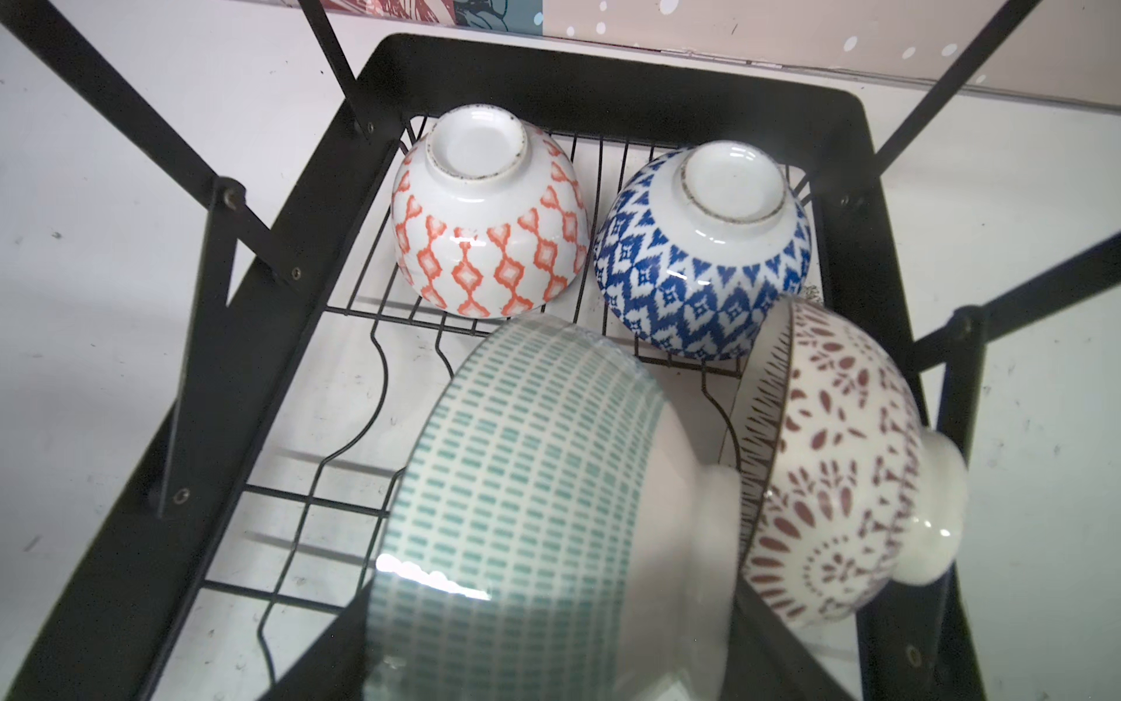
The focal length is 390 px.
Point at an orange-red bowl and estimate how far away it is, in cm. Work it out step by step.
Pixel: (485, 243)
Opposite edges: (392, 222), (581, 200)
Size in pixels = sqrt((581 - 392)**2 + (222 - 200)**2) = 190 px
Physical size ~ 9.7 cm
Depth = focal length * physical size / size in pixels = 390 * 9.7 / 190 = 19.9 cm
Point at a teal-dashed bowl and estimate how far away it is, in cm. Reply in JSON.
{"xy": [521, 462], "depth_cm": 7.3}
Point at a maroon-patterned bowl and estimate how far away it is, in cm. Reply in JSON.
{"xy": [836, 485], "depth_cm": 9.7}
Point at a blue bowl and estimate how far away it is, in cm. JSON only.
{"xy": [704, 260], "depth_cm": 17.6}
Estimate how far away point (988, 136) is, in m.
0.306
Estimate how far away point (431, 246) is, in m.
0.191
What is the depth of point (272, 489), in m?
0.202
